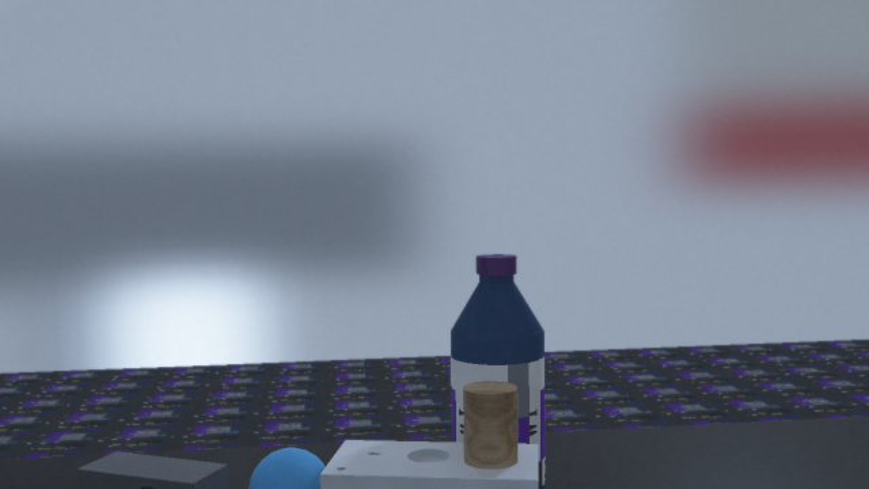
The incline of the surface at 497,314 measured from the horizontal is 59°.
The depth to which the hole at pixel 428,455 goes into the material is 6 millimetres.
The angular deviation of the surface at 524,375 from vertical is 0°.
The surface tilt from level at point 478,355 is 90°.
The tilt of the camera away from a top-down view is 86°.
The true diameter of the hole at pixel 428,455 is 29 millimetres.
